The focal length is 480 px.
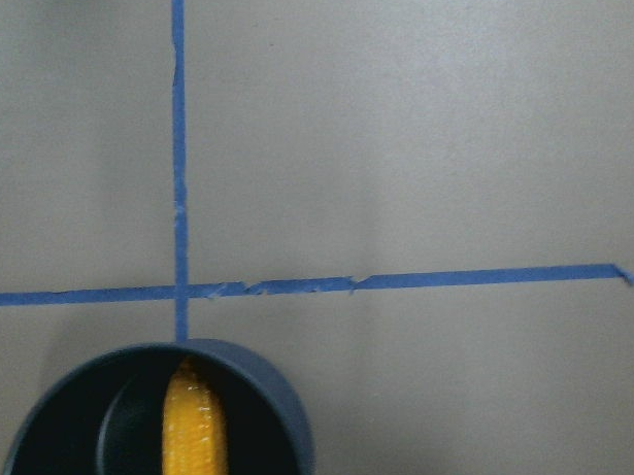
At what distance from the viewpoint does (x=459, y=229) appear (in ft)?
1.132

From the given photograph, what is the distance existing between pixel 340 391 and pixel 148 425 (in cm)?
14.2

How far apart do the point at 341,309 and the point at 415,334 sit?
5.6 cm

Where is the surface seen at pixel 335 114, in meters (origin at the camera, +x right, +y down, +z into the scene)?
(0.014, -0.093, 0.361)

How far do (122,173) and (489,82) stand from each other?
0.944 feet

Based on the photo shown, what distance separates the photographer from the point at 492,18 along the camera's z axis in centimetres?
35.7

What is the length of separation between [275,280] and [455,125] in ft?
0.577

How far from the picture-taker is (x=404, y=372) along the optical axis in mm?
339

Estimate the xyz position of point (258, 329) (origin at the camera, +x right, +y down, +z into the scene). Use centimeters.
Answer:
(-4.3, 6.7, 35.0)

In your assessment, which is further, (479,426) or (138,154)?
(138,154)

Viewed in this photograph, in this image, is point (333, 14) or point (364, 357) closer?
point (364, 357)

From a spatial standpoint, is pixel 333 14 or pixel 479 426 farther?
pixel 333 14

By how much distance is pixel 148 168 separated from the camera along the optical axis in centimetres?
37.0

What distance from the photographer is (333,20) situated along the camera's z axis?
14.53 inches

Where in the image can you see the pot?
(266, 395)

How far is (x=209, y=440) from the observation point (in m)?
0.313

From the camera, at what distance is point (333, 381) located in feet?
1.123

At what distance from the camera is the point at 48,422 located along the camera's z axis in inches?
11.85
